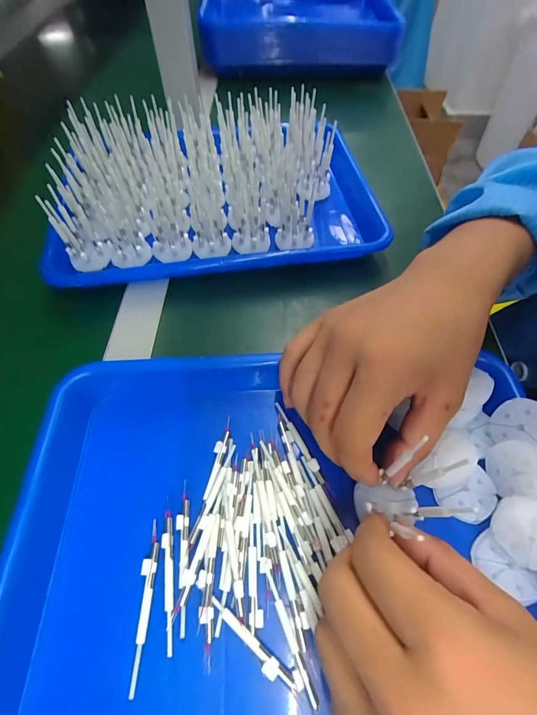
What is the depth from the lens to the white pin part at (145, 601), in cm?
19.3
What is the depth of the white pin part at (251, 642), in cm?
18.2
